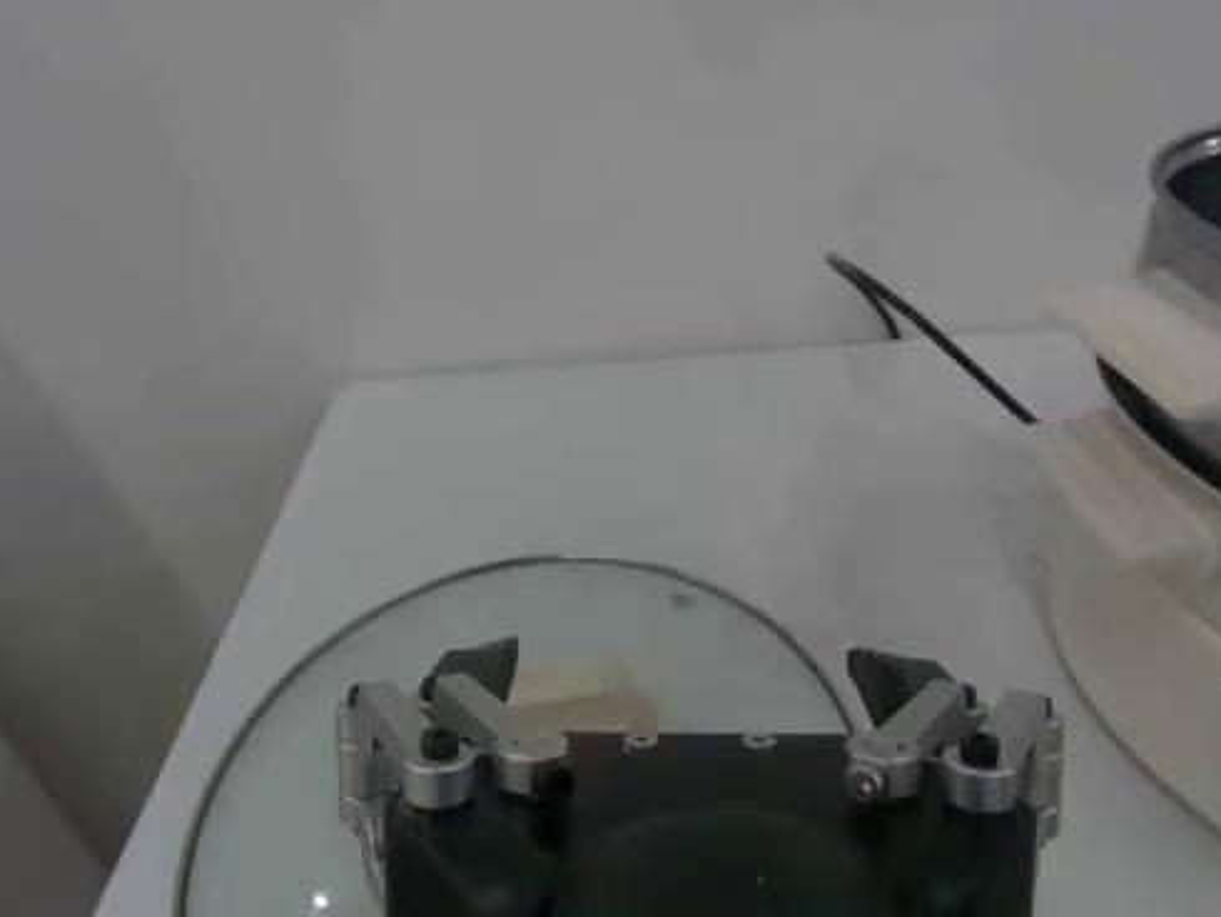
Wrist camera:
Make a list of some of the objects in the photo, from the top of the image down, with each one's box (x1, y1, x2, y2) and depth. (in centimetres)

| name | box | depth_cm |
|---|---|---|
| black power cord | [825, 252, 1039, 426] | 55.7 |
| glass pot lid | [177, 558, 847, 917] | 32.9 |

